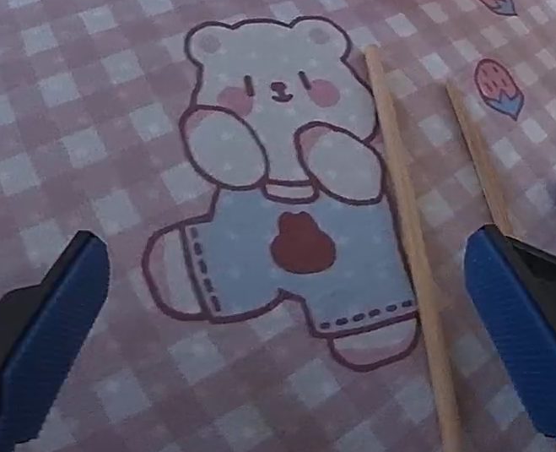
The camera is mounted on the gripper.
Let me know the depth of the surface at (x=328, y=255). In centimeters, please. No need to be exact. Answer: Depth: 16 centimeters.
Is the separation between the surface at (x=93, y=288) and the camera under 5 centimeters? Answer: no
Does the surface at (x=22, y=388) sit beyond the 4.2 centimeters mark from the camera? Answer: yes
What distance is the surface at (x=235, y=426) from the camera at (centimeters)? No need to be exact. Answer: It's 14 centimeters away.
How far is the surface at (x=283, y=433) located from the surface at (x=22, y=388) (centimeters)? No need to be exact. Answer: Best guess: 8 centimeters.
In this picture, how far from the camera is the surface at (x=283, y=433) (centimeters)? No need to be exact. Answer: 14 centimeters or so.
